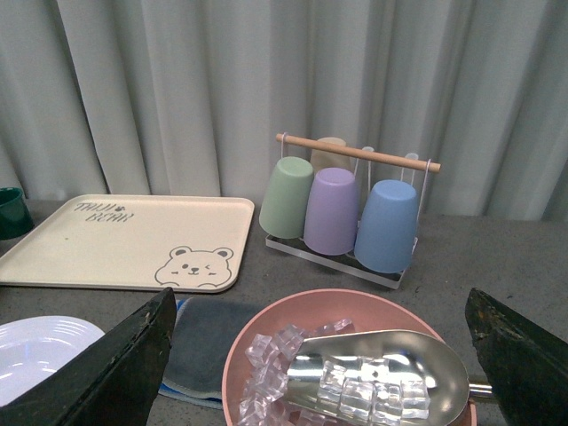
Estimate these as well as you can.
Operator: What's the left/right, up/down, in/out move that gets the jaws onto the metal scoop?
Robot: 10.5 cm to the right, 18.2 cm down, 12.4 cm forward
Operator: Sideways adjustment for the plate at (38,345)?
Robot: 29.4 cm to the left
Operator: In this image, is the pink bowl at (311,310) less than 18 cm from the tips of the fingers?
Robot: no
Operator: How far ahead of your fingertips is the plate at (38,345), counting only the way the gripper faces?
Robot: 20.0 cm
Operator: To line the tool tip up with the plate at (38,345), do you move up or down in the image?
Robot: down
